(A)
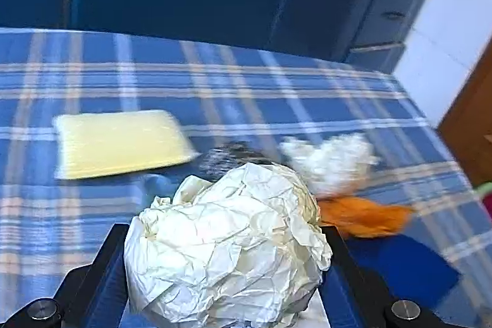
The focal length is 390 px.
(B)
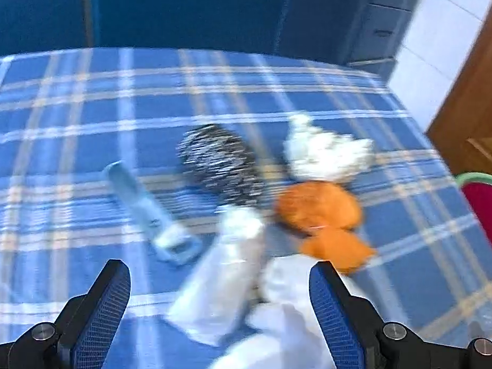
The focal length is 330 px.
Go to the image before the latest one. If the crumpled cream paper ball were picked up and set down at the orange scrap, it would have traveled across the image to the right.
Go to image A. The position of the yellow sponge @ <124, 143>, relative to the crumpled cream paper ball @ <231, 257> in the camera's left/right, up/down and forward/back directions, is 2.7 in to the left, 0.9 in up and 6.2 in forward.
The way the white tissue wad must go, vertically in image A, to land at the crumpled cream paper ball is down.
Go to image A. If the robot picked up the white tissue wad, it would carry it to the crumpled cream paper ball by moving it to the left in the frame.
